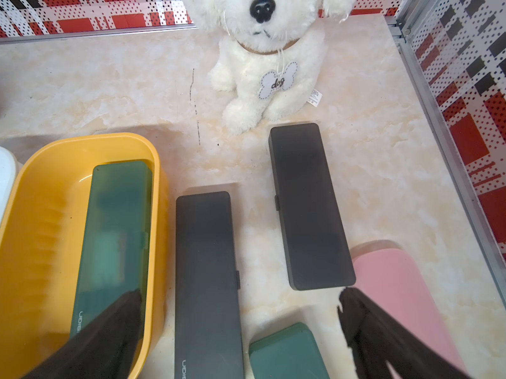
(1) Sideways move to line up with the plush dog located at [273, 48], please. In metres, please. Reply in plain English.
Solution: To be in line with the plush dog located at [273, 48], the fingertips should slide 0.031 metres to the right.
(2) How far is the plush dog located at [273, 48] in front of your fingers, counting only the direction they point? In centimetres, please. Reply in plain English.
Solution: Moving straight along its axis, the tool tip reaches the level of the plush dog located at [273, 48] after 17.4 centimetres.
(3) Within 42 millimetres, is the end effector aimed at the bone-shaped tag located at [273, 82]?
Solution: No
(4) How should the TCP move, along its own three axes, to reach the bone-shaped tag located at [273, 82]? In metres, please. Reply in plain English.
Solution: The fingertips will meet the bone-shaped tag located at [273, 82] after a gripper-frame move of 0.038 metres to the right, 0.078 metres up and 0.210 metres forward.
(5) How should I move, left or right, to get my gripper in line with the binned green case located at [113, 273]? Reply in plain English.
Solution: With respect to the fingers, the binned green case located at [113, 273] is located on the left.
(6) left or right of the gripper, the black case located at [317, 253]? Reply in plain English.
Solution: From the hand's current position, the black case located at [317, 253] is to the right.
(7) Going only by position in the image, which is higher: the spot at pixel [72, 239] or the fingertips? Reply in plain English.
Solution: In the image, the spot at pixel [72, 239] appears higher than the fingertips.
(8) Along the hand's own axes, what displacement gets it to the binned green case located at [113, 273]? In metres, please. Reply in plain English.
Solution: The fingertips will meet the binned green case located at [113, 273] after a gripper-frame move of 0.142 metres to the left, 0.100 metres down and 0.109 metres forward.
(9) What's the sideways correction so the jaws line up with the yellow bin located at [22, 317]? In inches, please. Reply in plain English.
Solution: To line the gripper up with the yellow bin located at [22, 317], it needs to move 9.1 inches to the left.
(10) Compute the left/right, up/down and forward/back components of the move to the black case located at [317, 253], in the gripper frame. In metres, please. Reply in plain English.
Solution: The hand-frame displacement from the fingertips to the black case located at [317, 253] is 0.087 metres to the right, 0.082 metres down and 0.121 metres forward.
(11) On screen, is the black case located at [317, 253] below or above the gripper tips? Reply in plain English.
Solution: In the image, the black case located at [317, 253] is above the gripper tips.
